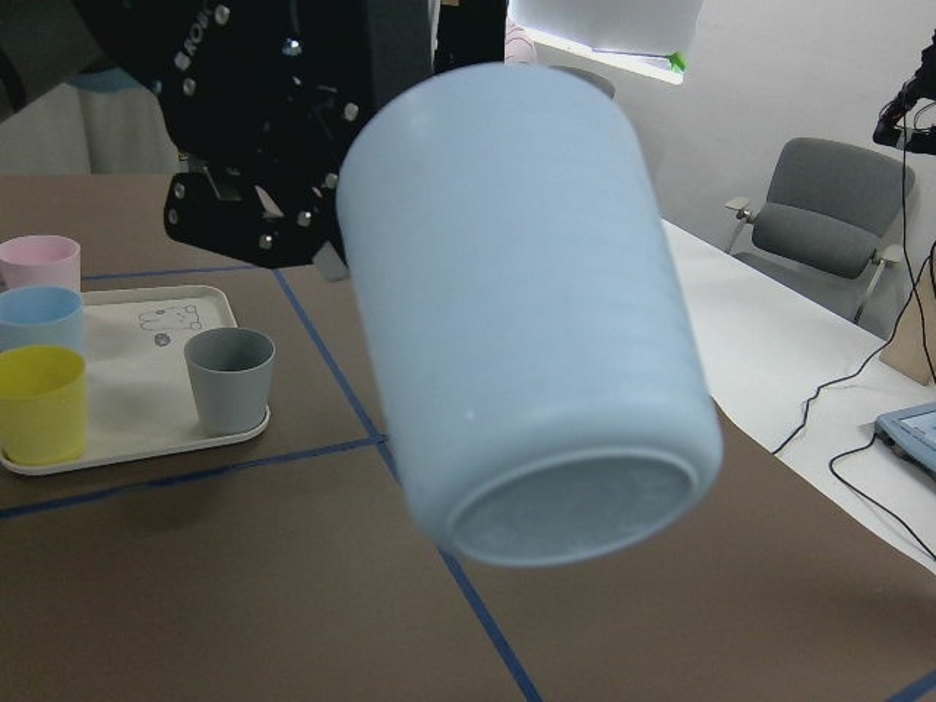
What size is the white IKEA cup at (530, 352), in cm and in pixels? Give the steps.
True span ≈ 11.8 cm
Endpoints: (451, 72), (589, 556)
Span in the image = √((589 − 451)² + (556 − 72)²) = 503 px
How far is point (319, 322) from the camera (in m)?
0.837
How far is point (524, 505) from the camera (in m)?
0.138
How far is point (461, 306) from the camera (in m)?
0.134
